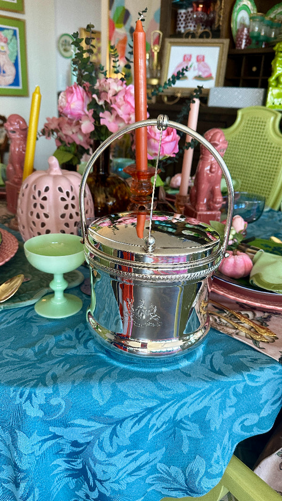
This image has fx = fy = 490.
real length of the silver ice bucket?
12.1 inches
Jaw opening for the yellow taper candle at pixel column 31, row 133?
0.8 inches
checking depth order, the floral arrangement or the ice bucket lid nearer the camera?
the ice bucket lid
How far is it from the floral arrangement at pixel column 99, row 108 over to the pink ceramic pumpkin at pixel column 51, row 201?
7.5 inches
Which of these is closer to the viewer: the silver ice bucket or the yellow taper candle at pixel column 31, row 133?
the silver ice bucket
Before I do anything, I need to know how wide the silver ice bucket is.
6.4 inches
